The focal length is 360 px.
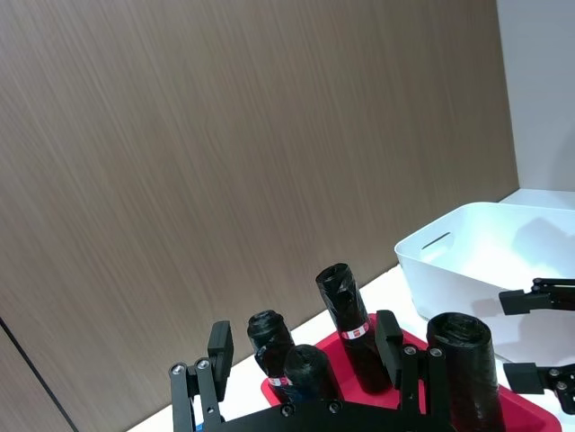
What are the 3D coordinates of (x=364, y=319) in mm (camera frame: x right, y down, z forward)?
(89, 127, 418)

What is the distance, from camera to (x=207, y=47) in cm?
50.3

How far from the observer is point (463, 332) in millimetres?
272

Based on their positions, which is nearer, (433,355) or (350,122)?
(433,355)

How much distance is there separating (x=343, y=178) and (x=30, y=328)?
1.669ft

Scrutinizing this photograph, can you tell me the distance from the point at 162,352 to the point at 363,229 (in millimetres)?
399

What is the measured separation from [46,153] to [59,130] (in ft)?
0.106

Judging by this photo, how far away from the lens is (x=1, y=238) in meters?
0.422

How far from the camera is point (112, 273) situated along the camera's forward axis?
0.483 meters

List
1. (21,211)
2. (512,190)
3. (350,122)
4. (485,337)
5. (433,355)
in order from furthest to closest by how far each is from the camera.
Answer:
(512,190) → (350,122) → (21,211) → (485,337) → (433,355)

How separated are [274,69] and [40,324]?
1.579ft

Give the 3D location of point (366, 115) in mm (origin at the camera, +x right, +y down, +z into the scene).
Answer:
(138, -173, 636)

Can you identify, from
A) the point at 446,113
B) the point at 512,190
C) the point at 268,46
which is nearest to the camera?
the point at 268,46

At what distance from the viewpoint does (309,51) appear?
0.572m

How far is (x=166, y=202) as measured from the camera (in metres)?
0.505

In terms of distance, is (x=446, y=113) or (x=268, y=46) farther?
(x=446, y=113)

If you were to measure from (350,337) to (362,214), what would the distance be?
0.292 metres

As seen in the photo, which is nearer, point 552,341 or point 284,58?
point 552,341

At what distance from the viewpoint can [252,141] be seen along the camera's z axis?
549mm

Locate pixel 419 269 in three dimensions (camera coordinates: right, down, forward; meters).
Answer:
(0.178, 0.079, 0.485)

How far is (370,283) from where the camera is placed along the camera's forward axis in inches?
26.88

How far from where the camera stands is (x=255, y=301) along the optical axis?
1.918 ft

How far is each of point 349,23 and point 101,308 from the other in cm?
58.7
